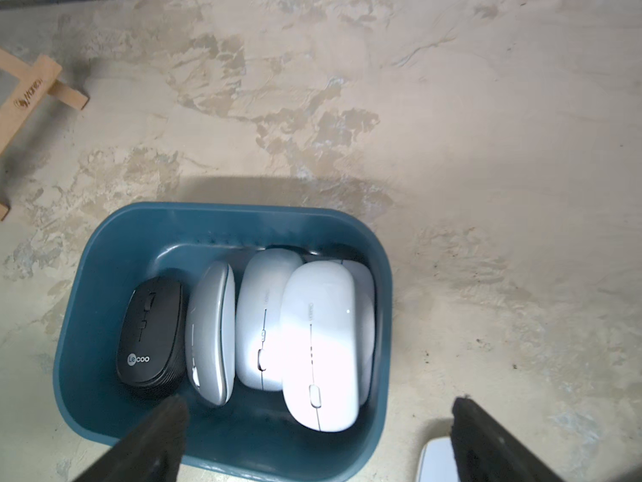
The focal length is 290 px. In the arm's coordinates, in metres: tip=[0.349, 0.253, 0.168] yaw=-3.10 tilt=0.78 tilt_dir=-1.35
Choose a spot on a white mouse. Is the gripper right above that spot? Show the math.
White mouse: at (270, 267)
Going straight down, the gripper lands at: (346, 384)
Error right in the image ≈ -0.066 m
Error up in the image ≈ 0.083 m
Image right, in the arm's axes = (cos(yaw), sin(yaw)) = (cos(-3.10), sin(-3.10)) = (-0.999, -0.042)
Image up, in the arm's axes = (-sin(yaw), cos(yaw)) = (0.042, -0.999)
Move = error right · image right + error up · image up = -0.066 · (-0.999, -0.042) + 0.083 · (0.042, -0.999) = (0.069, -0.080) m
New position = tip + move = (0.349, 0.253) + (0.069, -0.080) = (0.418, 0.173) m
Distance to move = √(0.069² + (-0.080)²) = 0.106 m
Lined up (within 0.02 m)? 0.106 ≥ 0.02, so no
